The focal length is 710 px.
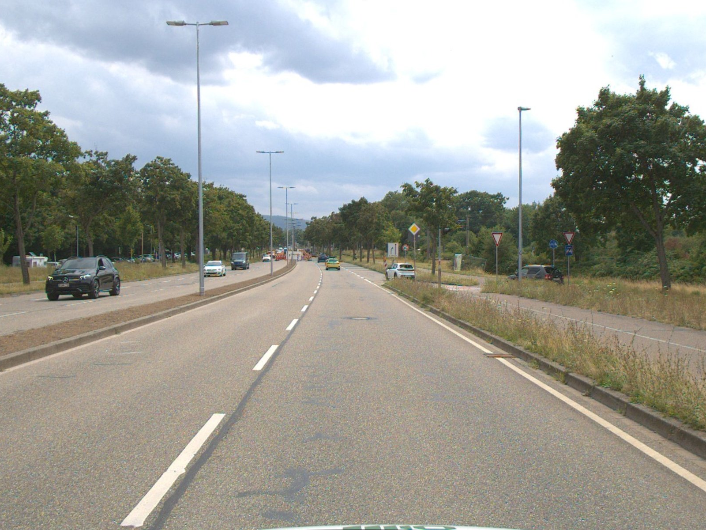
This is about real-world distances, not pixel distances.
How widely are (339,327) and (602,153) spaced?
86.9ft

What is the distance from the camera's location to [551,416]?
23.5ft

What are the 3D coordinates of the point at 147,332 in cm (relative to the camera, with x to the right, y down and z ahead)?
(-429, 135, 1492)

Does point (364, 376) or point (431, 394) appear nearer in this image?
point (431, 394)

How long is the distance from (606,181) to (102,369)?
1373 inches

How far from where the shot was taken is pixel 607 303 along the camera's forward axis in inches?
781

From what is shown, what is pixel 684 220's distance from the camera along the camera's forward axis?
3987cm

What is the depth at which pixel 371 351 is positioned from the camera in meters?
12.2

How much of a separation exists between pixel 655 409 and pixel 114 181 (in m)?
50.0

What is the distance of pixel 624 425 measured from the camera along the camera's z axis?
6.77 metres

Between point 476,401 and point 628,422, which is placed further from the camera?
point 476,401

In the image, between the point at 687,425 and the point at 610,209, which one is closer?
the point at 687,425

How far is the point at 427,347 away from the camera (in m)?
12.9

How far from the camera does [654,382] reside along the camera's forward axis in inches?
291

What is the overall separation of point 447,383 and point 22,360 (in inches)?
236

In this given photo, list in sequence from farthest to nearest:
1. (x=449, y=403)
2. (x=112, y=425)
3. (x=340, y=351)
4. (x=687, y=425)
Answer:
(x=340, y=351), (x=449, y=403), (x=112, y=425), (x=687, y=425)

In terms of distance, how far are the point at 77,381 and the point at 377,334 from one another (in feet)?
24.6

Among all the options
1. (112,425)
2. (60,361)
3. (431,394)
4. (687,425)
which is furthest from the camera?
(60,361)

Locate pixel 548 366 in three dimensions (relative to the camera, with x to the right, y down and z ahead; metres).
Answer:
(2.83, 1.40, 10.30)

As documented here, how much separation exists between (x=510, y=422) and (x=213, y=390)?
3.58 meters

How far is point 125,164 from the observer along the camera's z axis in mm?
53430

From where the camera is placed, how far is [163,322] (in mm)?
17376

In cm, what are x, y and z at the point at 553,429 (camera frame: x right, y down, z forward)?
(186, 146, 662)
